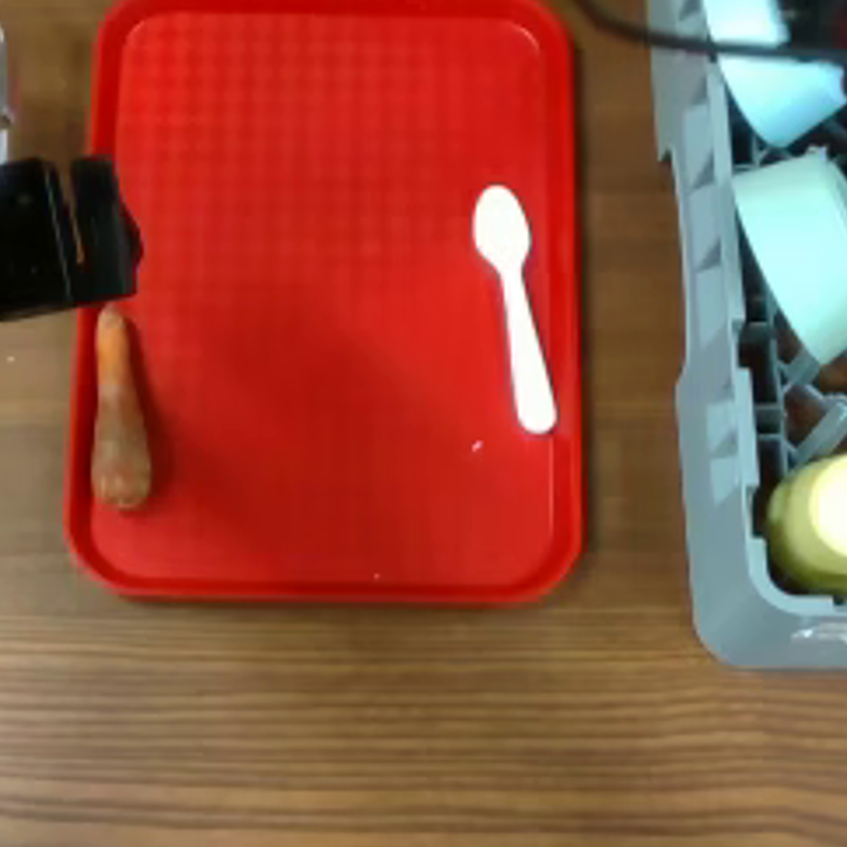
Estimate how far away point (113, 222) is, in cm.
72.2
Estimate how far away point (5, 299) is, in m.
0.718
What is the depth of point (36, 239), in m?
0.711
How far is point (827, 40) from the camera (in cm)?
71.5
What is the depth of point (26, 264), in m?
0.714
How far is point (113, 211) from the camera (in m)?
0.722
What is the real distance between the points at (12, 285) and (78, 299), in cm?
3.0
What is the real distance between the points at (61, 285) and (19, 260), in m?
0.023
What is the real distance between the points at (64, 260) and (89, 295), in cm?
2.5
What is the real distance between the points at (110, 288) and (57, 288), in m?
0.026
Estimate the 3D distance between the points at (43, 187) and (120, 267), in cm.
4.9
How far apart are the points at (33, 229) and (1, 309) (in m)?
0.039
